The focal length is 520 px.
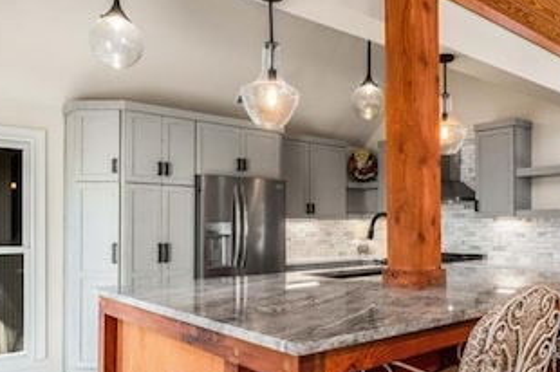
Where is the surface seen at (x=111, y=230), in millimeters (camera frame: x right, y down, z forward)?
(-1414, 406, 4879)

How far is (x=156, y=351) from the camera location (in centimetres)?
229

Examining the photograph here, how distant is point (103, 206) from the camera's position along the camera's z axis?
4900 mm

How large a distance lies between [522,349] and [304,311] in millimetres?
762

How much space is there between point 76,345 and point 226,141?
7.48ft

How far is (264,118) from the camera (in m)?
2.91

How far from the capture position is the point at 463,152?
5.75 m

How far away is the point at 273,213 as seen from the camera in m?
5.54

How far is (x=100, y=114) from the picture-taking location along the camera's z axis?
4.94 meters

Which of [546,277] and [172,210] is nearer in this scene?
[546,277]

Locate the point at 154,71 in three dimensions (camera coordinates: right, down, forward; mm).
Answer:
(-1049, -993, 4967)

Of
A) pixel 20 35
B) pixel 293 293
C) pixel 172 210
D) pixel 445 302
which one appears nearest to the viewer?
pixel 445 302

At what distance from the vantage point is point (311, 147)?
20.6ft

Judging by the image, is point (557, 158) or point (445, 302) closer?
point (445, 302)

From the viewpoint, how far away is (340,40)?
5223mm

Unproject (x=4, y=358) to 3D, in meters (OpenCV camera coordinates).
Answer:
(-2.25, 1.47, 4.80)

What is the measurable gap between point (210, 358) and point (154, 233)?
3198 millimetres

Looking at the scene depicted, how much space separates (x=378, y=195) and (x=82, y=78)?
138 inches

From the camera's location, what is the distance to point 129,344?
255 cm

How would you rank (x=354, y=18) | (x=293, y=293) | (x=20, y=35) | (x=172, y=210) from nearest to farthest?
(x=293, y=293)
(x=354, y=18)
(x=20, y=35)
(x=172, y=210)

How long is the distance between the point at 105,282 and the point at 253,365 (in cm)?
369

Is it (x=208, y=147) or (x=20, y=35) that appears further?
(x=208, y=147)

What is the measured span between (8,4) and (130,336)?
2.68 m
